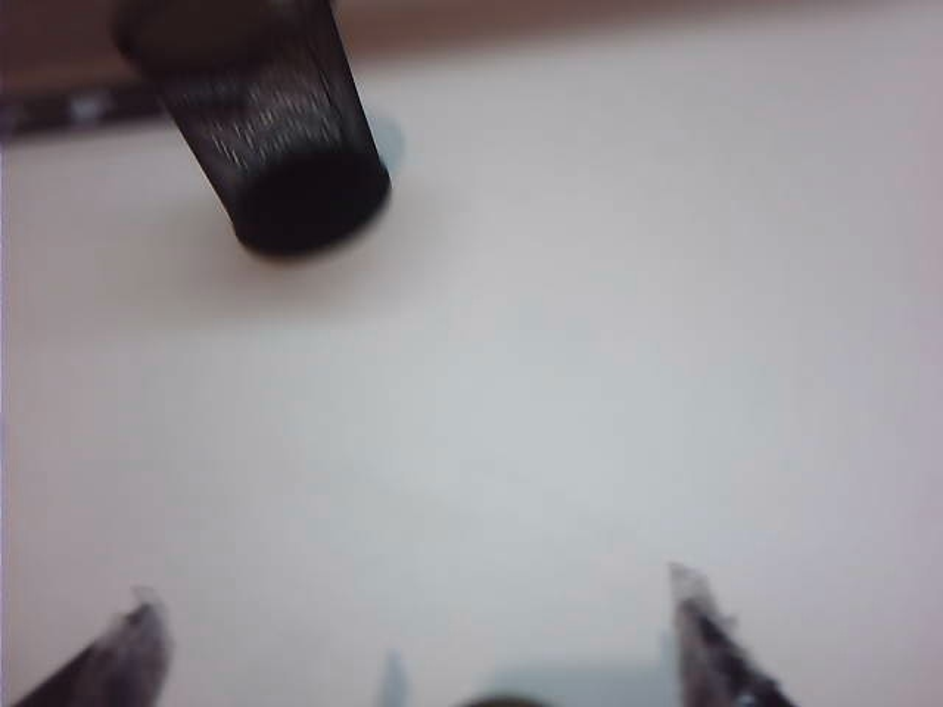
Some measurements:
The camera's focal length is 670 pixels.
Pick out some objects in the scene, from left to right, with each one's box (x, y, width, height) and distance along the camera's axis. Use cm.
- black mesh pen holder: [112, 0, 278, 255]; 26.4 cm
- dark round object: [233, 150, 157, 105]; 30.8 cm

